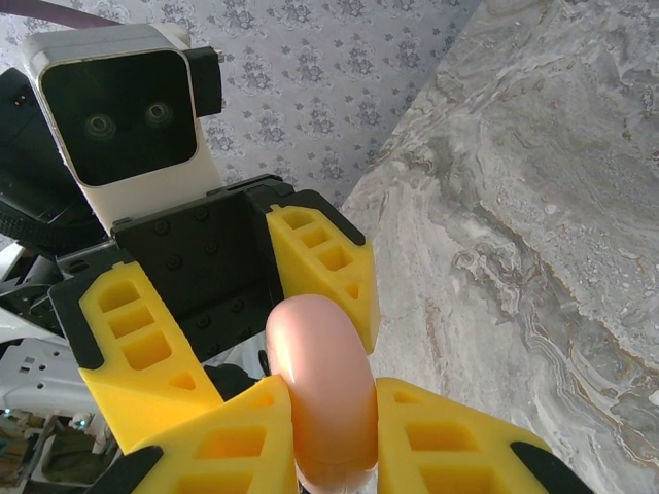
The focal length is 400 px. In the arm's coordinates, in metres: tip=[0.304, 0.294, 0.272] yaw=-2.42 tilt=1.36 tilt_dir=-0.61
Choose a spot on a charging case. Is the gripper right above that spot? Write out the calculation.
Charging case: at (318, 355)
Going straight down, the gripper lands at: (335, 399)
Error right in the image ≈ 0.010 m (as if seen from straight overhead; perspective puts the point's pixel left of the landing spot)
Error up in the image ≈ 0.002 m
Image right, in the arm's axes = (cos(yaw), sin(yaw)) = (cos(-2.42), sin(-2.42)) = (-0.751, -0.661)
Image up, in the arm's axes = (-sin(yaw), cos(yaw)) = (0.661, -0.751)
Move = error right × image right + error up × image up = 0.010 × (-0.751, -0.661) + 0.002 × (0.661, -0.751) = (-0.006, -0.008) m
Goal = tip + move = (0.304, 0.294) + (-0.006, -0.008) = (0.298, 0.286) m
Distance to move = √((-0.006)² + (-0.008)²) = 0.010 m
Lined up (within 0.02 m)? 0.010 < 0.02, so yes
